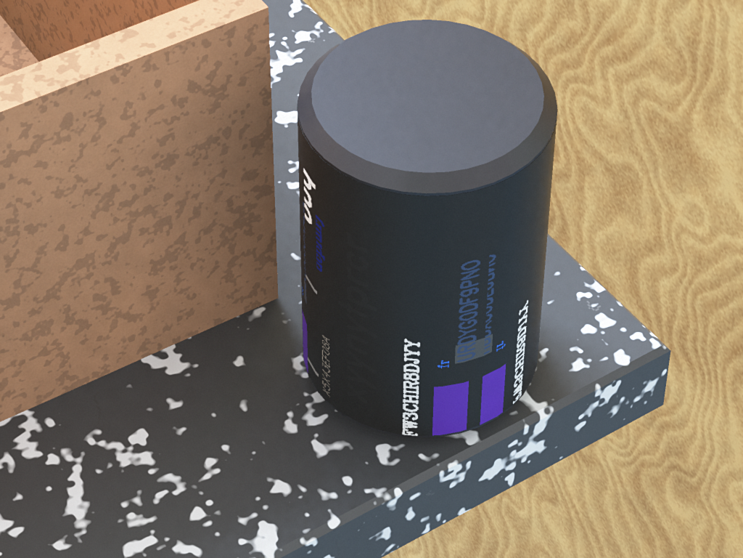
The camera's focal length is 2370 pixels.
<question>Can you tell me whether pixel (683, 269) or pixel (215, 97) is closer to the camera?
a: pixel (215, 97)
b: pixel (683, 269)</question>
<answer>a</answer>
<question>what is distance of the can at (424, 224) to the camera
a: 122.2 centimeters
b: 65.6 centimeters</question>
<answer>b</answer>
<question>Camera distance of pixel (607, 463)?
a: 138.8 centimeters
b: 214.8 centimeters
c: 332.4 centimeters</question>
<answer>a</answer>
<question>Of the two, pixel (285, 55) and pixel (271, 168), which is closest to the camera?
a: pixel (285, 55)
b: pixel (271, 168)</question>
<answer>b</answer>
<question>How far from pixel (40, 315) is pixel (215, 97)?
a: 4.2 centimeters
b: 2.0 centimeters
c: 8.5 centimeters</question>
<answer>c</answer>
